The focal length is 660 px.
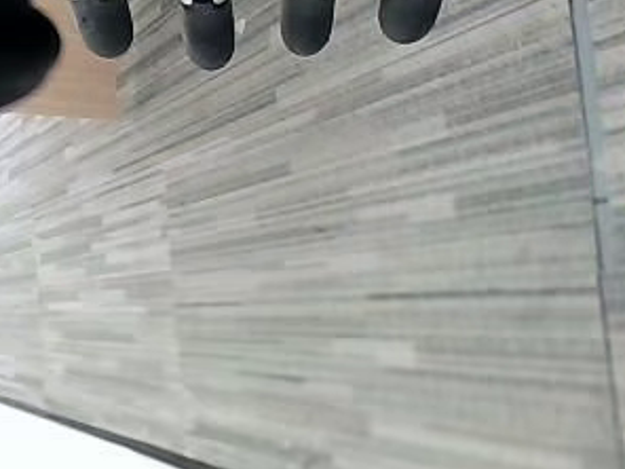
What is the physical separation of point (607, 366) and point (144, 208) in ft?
3.267

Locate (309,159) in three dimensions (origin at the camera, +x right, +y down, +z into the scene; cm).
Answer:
(-0.6, -11.8, 104.9)

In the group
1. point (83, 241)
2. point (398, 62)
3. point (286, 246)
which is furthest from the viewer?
point (83, 241)

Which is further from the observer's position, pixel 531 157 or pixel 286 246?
pixel 286 246

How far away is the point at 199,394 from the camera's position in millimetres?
1341

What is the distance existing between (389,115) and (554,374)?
1.220 feet

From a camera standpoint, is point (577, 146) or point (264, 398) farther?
point (264, 398)

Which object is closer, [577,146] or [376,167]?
[577,146]

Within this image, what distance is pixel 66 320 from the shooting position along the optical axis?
1.882 meters

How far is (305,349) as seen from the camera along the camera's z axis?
1.095 metres

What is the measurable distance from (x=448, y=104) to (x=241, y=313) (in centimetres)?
55.1

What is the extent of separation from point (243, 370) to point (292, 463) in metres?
0.180

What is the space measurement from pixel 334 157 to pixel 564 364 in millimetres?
409

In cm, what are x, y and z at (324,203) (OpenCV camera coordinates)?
(1.6, -4.8, 103.2)

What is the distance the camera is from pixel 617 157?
0.726 metres

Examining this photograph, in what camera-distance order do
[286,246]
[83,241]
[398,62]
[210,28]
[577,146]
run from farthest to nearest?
[83,241] > [286,246] > [398,62] > [577,146] > [210,28]

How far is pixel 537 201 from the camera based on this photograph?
78.8cm

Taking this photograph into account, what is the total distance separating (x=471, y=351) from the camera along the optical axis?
0.868m

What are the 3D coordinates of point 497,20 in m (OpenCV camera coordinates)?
(0.206, -0.246, 0.800)

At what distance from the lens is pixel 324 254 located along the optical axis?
104.2 cm

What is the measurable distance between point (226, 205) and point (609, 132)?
2.188ft

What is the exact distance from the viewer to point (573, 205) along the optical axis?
76.2 centimetres

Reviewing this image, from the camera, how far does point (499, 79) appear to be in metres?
0.805
